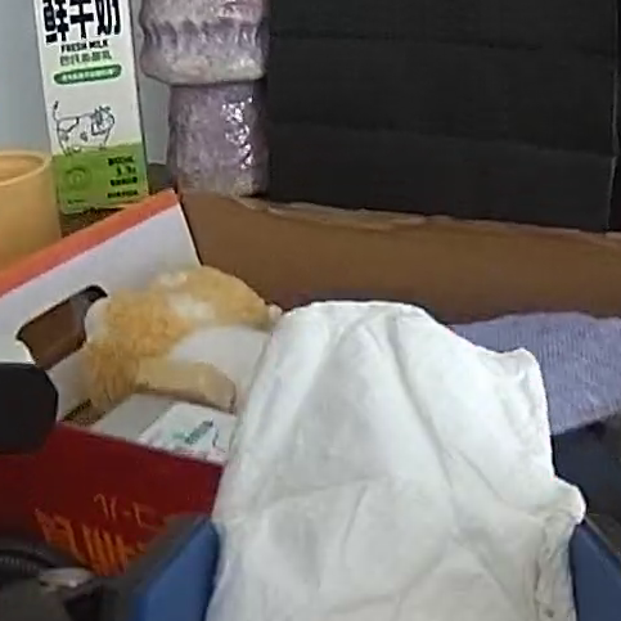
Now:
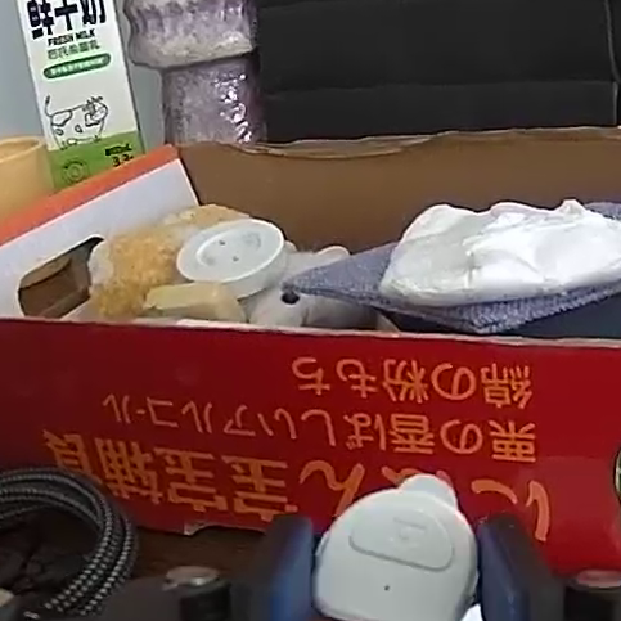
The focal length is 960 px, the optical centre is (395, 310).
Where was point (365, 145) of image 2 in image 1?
[362, 218]
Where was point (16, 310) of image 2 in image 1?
[14, 351]
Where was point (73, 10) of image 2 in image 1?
[89, 19]
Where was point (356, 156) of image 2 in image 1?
[352, 227]
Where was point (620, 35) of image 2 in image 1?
out of view
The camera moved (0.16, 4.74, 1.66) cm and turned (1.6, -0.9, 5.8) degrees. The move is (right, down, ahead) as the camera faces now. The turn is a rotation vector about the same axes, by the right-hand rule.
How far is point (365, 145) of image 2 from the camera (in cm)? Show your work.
Match in image 1: (362, 218)
Lens distortion: small
Without the rotation = (362, 218) rotated by (-1.6, 0.9, -5.8) degrees = (369, 248)
Parallax in y = 248 - 145 = 103 px
Pixels from centre = 248 - 310 = -62 px
Depth = (focal length * move down - pixels from centre * move ahead) / parallax = (960 * 4.74 - (-62) * 1.66) / 103 = (4550.4 - (-102.92)) / 103 = 4653.32 / 103 = 45.2 cm
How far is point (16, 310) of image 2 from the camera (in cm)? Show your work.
Match in image 1: (14, 351)
Lens distortion: too large to triangulate
Depth ≈ 36.8 cm
